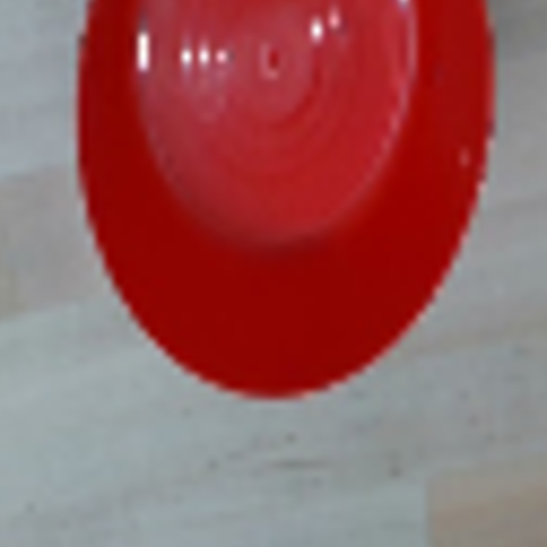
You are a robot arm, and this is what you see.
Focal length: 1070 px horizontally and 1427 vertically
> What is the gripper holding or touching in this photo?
Nothing visible; no gripper in view
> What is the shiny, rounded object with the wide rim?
A plate or shallow bowl
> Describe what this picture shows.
A shiny red dish with a wide rim, cut off at the top of the frame, sits on a pale, wood-look surface.
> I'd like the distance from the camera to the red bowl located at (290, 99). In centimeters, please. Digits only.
34.2
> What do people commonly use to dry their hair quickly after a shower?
A hair dryer
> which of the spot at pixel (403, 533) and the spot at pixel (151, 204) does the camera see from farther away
spot at pixel (403, 533)
